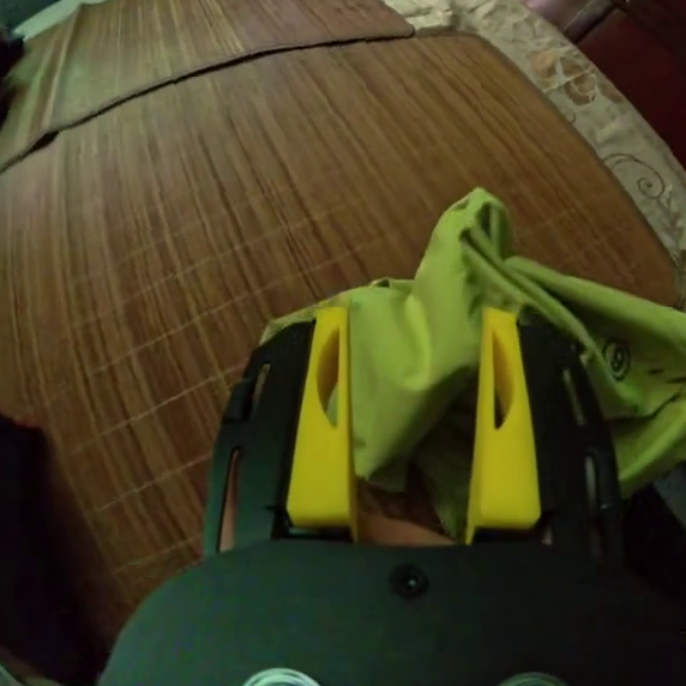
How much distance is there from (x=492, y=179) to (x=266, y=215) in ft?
1.366

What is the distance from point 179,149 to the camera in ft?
1.665

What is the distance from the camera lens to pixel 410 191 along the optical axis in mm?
519

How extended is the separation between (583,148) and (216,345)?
0.922 m

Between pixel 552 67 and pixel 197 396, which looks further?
pixel 552 67

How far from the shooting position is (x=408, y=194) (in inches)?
20.34

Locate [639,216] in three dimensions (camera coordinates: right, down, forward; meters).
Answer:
(0.708, -0.303, 0.562)

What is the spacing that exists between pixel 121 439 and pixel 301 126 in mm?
574

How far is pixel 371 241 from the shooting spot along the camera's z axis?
49.1cm

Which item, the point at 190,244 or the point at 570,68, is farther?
the point at 570,68

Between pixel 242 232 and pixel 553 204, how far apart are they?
582mm

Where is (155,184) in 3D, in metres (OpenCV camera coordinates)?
(-0.327, -0.254, 0.490)

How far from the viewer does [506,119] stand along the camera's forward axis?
0.597 m

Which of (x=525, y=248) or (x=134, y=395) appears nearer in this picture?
(x=134, y=395)

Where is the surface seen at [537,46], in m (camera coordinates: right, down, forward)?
(0.539, -0.893, 0.636)

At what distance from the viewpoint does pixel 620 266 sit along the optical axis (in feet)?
1.713

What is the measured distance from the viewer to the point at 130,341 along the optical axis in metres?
0.435

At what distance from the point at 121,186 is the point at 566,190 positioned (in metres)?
0.867

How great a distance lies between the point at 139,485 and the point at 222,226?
0.380 m

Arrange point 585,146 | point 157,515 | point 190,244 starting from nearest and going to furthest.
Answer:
point 157,515 < point 190,244 < point 585,146

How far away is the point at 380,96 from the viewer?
57.2cm

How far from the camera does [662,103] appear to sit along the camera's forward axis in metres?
0.496

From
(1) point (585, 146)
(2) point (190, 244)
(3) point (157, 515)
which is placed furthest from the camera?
(1) point (585, 146)
